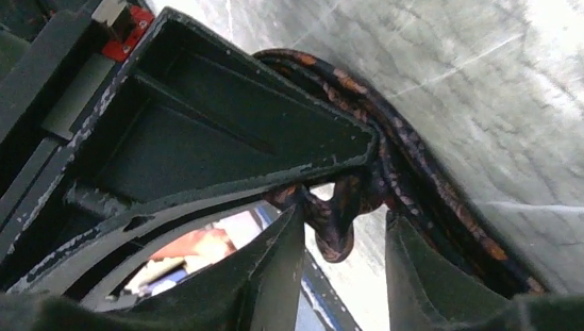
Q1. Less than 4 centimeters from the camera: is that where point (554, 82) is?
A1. No.

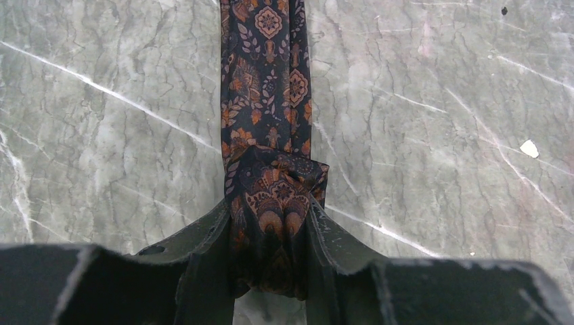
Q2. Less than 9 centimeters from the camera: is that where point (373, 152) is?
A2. No.

